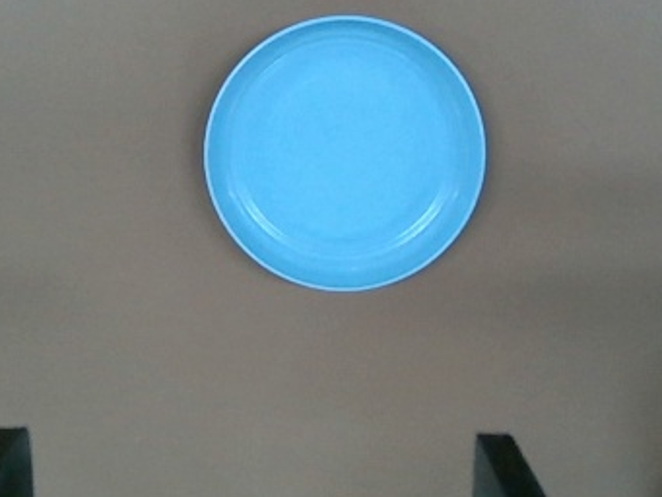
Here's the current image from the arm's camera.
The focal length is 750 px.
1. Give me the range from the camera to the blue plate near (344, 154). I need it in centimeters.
Roughly 54.4 cm from the viewpoint.
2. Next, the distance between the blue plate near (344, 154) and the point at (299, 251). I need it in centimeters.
Roughly 7.9 cm.
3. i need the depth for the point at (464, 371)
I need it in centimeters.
About 60.6 cm.
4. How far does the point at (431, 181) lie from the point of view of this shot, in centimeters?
Maybe 54.8 cm.
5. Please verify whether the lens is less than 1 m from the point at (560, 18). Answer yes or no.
Yes.
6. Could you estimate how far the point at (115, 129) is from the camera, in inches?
Approximately 21.3 in.
